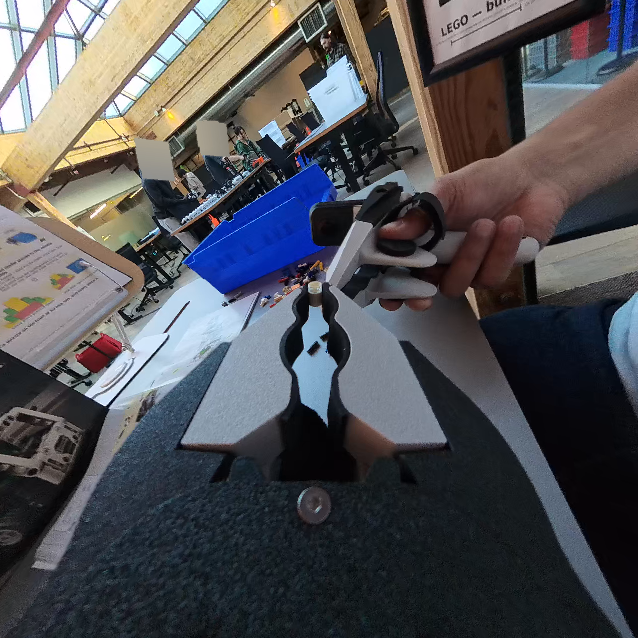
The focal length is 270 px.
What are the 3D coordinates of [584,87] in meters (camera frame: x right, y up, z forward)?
(2.126, 1.854, 2.145)

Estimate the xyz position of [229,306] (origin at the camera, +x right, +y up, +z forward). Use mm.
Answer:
(-172, 24, 516)

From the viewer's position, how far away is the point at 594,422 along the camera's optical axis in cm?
23.4

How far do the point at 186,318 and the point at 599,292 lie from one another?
1.304 metres

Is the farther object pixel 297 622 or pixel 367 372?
pixel 367 372

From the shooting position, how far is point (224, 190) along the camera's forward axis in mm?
3638

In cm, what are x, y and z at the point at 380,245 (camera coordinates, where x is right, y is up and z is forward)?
(4.1, 4.9, 17.6)

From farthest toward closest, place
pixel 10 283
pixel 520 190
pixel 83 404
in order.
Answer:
pixel 10 283 → pixel 83 404 → pixel 520 190

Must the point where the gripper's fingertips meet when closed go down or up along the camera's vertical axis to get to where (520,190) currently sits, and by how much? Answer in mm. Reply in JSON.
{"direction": "up", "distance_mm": 81}

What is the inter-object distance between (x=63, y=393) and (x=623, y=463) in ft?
1.952

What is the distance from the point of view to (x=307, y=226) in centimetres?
45.6

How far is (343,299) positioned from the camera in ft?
0.398

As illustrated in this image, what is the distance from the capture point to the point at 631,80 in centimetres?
19.0

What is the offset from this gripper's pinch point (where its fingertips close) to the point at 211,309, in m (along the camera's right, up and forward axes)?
(-0.228, 0.006, 0.415)

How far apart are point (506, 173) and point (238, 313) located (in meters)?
0.403

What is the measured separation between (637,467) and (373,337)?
0.256 metres

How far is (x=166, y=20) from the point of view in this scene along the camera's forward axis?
145.62 inches

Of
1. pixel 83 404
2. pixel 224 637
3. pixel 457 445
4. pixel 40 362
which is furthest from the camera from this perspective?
pixel 40 362

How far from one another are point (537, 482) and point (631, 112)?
0.259 metres

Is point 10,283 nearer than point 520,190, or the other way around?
point 520,190

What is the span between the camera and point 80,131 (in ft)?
15.477

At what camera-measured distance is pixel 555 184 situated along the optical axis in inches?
7.85

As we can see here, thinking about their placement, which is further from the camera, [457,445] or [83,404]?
[83,404]

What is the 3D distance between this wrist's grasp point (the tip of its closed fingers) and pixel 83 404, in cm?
41.9

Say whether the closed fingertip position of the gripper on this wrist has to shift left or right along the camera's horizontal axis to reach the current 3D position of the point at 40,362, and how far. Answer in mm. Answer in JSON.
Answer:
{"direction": "left", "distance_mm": 423}

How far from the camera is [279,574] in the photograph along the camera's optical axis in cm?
4.2

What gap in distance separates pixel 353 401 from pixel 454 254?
17.8cm
